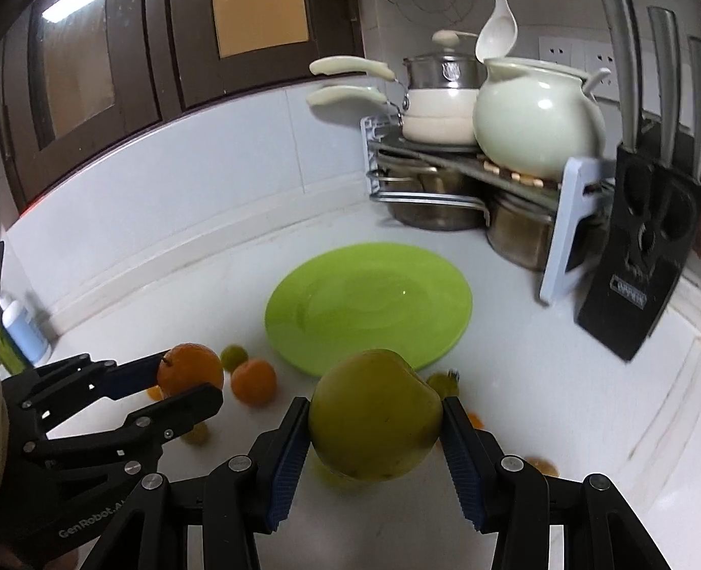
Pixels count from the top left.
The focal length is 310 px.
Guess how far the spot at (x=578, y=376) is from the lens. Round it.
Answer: 22 cm
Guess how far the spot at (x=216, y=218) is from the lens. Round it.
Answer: 50 cm
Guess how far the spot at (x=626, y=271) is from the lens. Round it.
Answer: 20 cm
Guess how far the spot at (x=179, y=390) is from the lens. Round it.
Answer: 14 cm
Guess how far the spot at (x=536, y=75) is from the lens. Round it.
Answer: 20 cm
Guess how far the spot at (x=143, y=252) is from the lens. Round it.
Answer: 47 cm
